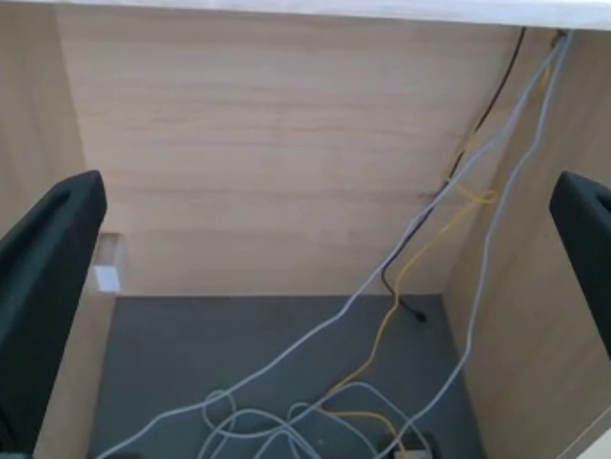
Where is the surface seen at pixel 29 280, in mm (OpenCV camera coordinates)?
(-45, 8, 96)

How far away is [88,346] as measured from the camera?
3.612 ft

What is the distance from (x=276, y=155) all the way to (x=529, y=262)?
0.48 m

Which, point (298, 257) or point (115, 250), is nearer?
point (115, 250)

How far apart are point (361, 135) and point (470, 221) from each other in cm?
34.7

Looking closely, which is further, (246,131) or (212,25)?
(246,131)

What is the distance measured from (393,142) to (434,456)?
2.055ft

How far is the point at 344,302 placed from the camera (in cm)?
137.6

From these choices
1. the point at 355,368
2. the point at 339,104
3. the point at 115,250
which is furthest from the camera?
the point at 355,368

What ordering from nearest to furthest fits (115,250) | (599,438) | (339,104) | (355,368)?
(599,438)
(339,104)
(115,250)
(355,368)

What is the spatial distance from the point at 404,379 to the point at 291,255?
0.36m

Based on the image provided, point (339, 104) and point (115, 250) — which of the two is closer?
point (339, 104)

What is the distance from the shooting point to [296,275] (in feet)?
4.38

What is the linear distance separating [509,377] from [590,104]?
1.694 feet

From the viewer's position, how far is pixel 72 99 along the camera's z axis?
3.068 feet

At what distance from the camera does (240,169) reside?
3.570 ft

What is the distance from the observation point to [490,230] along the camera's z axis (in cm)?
117.7

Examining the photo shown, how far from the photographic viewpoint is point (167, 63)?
0.91m

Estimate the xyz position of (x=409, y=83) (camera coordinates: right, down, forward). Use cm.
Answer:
(17.3, -24.3, 98.1)

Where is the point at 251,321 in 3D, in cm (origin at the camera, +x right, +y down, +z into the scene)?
(-11.9, 20.6, 132.9)

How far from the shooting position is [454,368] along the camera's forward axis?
4.278 ft

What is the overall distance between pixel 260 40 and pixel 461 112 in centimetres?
37.8

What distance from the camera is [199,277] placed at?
1.31m
